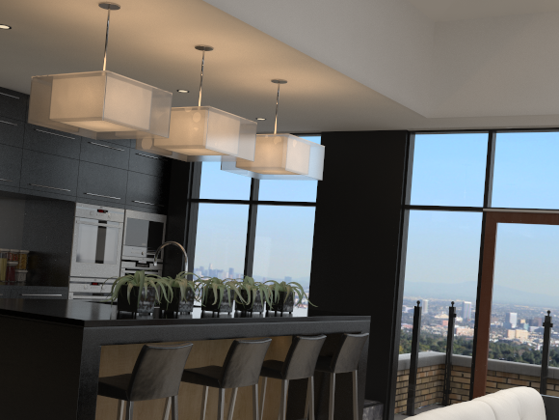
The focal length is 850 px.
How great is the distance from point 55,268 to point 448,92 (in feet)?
13.1

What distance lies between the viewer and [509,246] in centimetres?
740

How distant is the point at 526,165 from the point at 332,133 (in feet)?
6.11

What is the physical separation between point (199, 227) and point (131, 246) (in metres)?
0.81

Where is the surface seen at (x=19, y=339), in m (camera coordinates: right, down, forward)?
(-1.23, 0.61, 3.96)

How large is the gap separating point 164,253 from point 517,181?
3.81 meters

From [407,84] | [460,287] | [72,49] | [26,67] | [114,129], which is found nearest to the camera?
[114,129]

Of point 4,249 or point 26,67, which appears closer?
point 26,67

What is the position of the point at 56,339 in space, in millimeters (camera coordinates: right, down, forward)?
(-1025, 593, 3842)

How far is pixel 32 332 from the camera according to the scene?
392 centimetres

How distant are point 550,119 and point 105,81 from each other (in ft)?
13.4

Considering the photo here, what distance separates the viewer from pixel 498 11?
704cm

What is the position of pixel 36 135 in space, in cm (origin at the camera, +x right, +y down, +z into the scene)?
(-219, -67, 758)

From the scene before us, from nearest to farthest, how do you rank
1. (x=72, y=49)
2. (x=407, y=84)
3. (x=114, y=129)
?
(x=114, y=129) → (x=72, y=49) → (x=407, y=84)

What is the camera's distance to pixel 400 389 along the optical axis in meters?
7.85

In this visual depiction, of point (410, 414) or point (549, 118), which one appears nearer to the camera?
point (549, 118)

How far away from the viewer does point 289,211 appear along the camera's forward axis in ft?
28.3

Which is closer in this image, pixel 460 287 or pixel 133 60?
pixel 133 60

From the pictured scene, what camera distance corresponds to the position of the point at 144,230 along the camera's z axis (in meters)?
8.94

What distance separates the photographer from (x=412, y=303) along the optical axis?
25.8 feet

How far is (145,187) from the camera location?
892 cm

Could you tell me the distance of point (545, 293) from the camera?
7.21 meters

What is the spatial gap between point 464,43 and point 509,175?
1.22m
